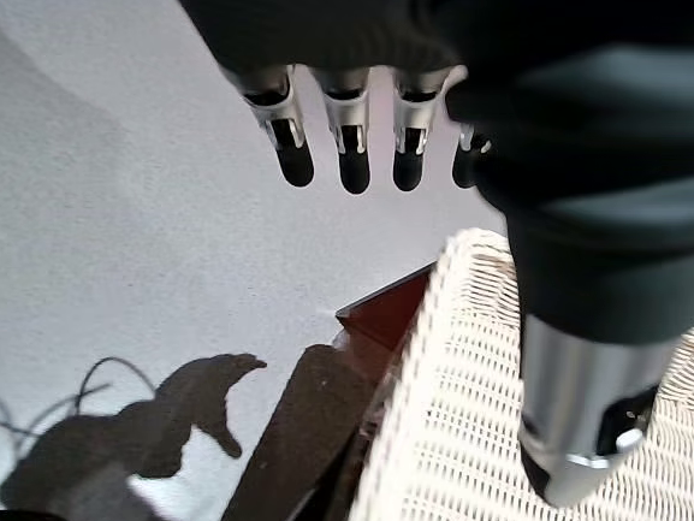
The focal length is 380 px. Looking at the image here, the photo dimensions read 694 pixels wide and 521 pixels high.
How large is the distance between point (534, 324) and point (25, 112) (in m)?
0.743

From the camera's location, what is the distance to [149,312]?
51.5 cm

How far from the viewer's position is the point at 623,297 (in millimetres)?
56

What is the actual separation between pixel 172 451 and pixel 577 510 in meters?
0.431

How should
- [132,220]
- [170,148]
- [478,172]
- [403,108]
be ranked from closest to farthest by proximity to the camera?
[478,172], [403,108], [132,220], [170,148]

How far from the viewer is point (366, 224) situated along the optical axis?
0.764m

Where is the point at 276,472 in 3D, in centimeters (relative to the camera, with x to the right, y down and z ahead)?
(-9.5, 28.2, 48.6)

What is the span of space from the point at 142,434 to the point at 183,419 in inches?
1.80

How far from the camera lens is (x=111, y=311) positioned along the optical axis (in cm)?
49.6

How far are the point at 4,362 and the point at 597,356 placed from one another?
1.861 feet

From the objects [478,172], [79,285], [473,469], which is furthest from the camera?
[79,285]

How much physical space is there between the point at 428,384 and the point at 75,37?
0.807 metres

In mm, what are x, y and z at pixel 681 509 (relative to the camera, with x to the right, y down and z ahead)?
(267, 199, 274)

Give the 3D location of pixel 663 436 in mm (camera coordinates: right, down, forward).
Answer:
(280, 155, 311)

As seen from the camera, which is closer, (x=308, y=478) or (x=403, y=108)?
(x=403, y=108)

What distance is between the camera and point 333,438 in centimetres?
53.7

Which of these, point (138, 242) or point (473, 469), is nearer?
point (473, 469)

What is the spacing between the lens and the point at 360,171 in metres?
0.192

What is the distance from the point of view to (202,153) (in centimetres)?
67.7

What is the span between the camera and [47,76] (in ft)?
2.030

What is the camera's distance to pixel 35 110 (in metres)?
0.583

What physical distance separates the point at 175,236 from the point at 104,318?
153mm

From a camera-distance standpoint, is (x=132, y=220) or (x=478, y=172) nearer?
(x=478, y=172)
